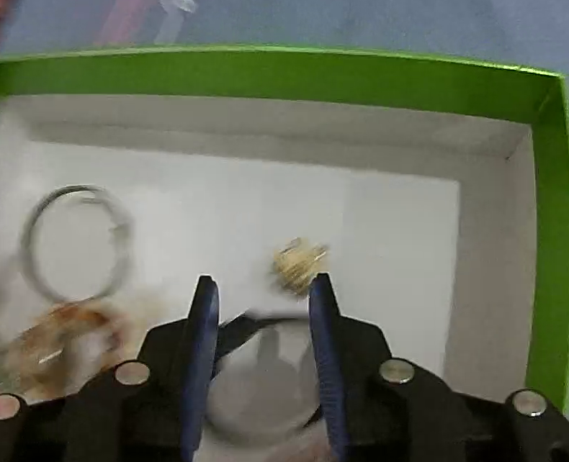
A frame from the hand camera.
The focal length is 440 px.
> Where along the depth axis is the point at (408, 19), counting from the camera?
approx. 0.214 m
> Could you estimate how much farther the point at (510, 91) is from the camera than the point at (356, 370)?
approx. 0.051 m
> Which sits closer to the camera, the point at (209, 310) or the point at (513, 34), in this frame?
the point at (209, 310)
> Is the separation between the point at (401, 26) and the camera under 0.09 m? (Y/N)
N
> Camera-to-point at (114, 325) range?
approx. 0.186 m
